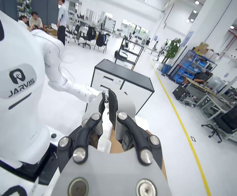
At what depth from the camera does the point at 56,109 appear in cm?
146.5

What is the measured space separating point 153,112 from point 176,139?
767 mm

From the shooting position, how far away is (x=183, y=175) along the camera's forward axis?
127.5cm

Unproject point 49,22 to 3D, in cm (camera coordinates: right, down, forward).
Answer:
(-280.5, -313.7, 365.9)

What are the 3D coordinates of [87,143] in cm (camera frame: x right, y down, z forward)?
(-2.0, 3.7, 6.7)

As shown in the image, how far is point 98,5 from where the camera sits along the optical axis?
5632mm

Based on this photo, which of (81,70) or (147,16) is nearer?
(81,70)

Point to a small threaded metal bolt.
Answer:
(106,92)

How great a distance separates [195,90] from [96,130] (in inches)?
191.63

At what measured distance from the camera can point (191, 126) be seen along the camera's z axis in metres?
2.319

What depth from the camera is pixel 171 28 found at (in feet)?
19.486

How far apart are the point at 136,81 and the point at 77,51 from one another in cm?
382.9

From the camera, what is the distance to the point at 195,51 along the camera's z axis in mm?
4326

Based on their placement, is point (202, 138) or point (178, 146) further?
point (202, 138)

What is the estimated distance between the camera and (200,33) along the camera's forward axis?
4.052 meters

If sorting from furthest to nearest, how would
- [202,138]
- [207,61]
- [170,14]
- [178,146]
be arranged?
1. [170,14]
2. [207,61]
3. [202,138]
4. [178,146]

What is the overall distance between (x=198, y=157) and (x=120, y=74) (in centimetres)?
228.1

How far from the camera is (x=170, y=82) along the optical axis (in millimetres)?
4670
